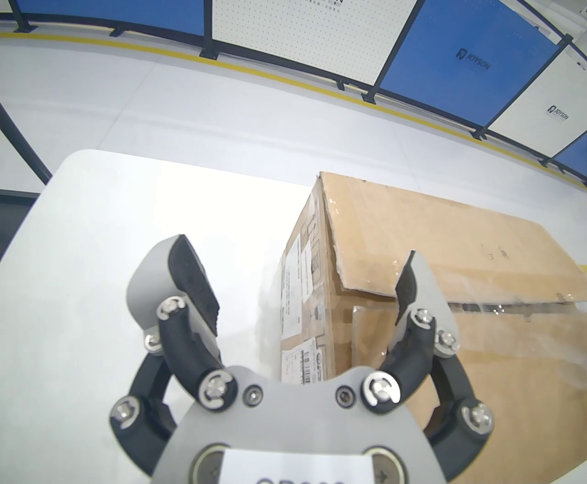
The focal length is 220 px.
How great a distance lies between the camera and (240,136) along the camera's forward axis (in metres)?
1.35

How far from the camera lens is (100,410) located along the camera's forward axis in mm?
196

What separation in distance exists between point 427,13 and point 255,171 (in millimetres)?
1894

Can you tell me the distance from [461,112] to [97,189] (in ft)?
10.33

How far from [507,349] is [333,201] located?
0.16 metres

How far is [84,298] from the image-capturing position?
0.770 feet

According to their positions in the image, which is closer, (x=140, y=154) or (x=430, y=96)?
(x=140, y=154)

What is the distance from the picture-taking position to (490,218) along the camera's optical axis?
227 millimetres

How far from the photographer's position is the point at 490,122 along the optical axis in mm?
2367

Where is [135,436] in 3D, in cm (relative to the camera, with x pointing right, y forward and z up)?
(-4.9, 6.1, -5.8)

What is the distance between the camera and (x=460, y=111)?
2.26 m

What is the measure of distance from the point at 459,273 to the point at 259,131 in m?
1.51

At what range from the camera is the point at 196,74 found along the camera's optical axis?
154.9cm

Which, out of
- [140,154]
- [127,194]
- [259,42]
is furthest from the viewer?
[259,42]

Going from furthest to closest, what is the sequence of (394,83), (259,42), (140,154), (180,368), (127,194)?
(394,83)
(259,42)
(140,154)
(127,194)
(180,368)

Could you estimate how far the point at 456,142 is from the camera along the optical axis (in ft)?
7.22

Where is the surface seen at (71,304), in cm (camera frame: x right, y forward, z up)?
(-25.4, 22.8, -6.8)

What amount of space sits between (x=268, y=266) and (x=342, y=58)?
2.27 m

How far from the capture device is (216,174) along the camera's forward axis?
36.3 centimetres

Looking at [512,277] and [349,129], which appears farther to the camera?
[349,129]

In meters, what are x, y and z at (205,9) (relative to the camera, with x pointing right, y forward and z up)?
(-0.692, 1.476, 1.714)

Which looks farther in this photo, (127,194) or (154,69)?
(154,69)

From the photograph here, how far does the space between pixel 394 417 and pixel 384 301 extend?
0.09 m
